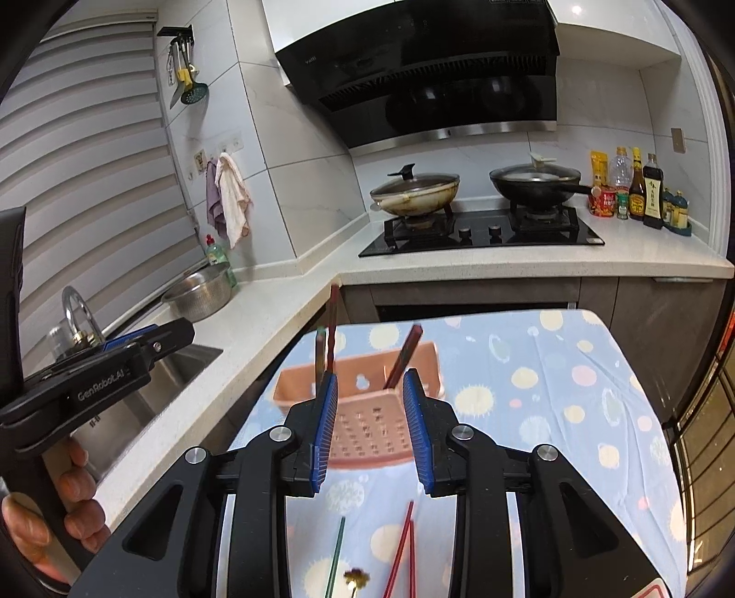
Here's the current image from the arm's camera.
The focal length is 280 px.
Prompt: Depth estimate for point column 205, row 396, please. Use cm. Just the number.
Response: 44.9

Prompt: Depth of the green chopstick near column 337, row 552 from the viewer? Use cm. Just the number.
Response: 23.6

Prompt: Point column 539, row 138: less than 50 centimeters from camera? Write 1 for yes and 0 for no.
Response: 0

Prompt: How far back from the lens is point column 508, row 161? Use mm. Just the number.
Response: 949

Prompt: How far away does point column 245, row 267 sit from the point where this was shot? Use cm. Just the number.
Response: 97.8

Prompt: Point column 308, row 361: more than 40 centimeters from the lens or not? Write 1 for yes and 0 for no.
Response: 1

